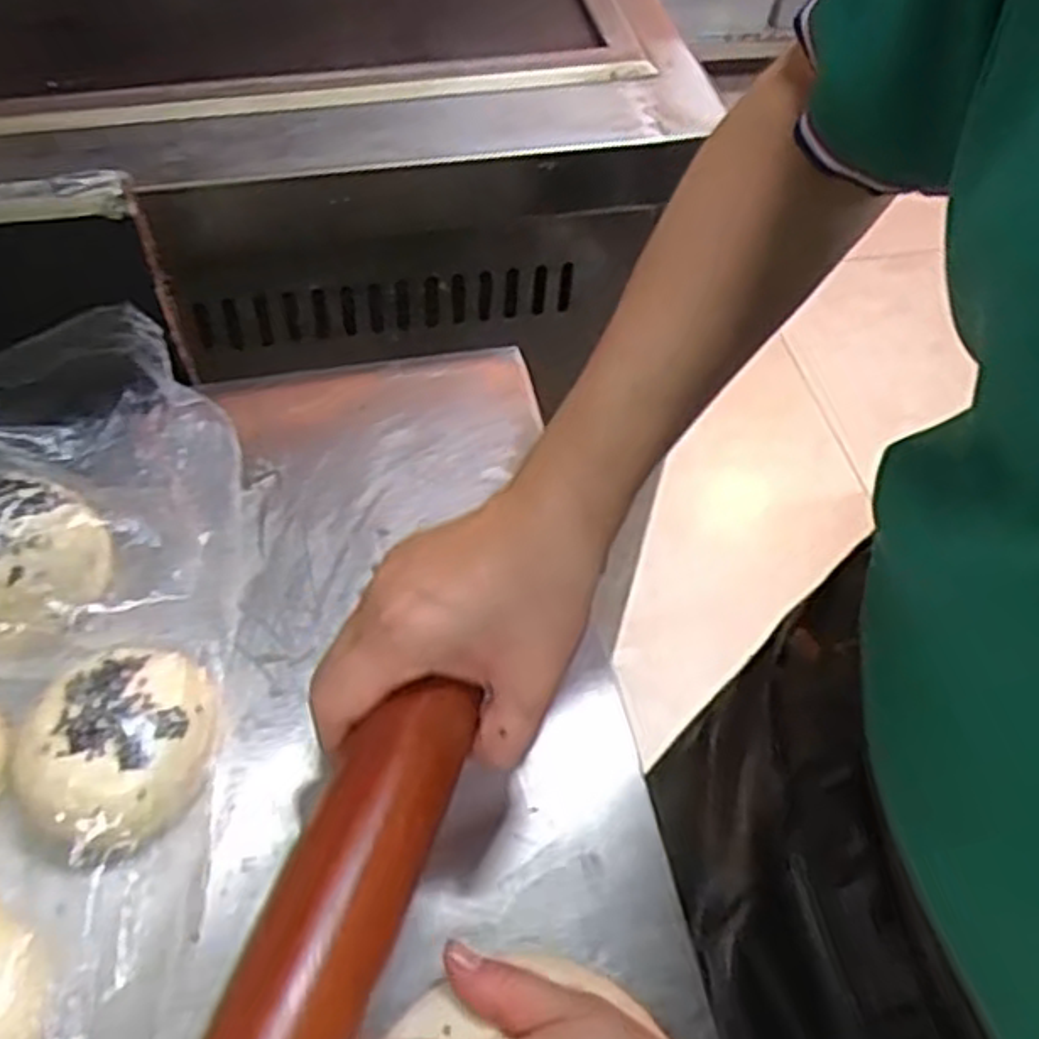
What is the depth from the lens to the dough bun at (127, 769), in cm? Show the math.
Edges: (114, 649), (114, 860)
True size parallel to the image plane ≈ 9.0 cm
Size in pixels = 860 − 649 = 211 px
Focal length ≈ 970 px
Distance from the camera = focal length × true size ÷ size in pixels = 970 × 9.0 ÷ 211 = 41.4 cm
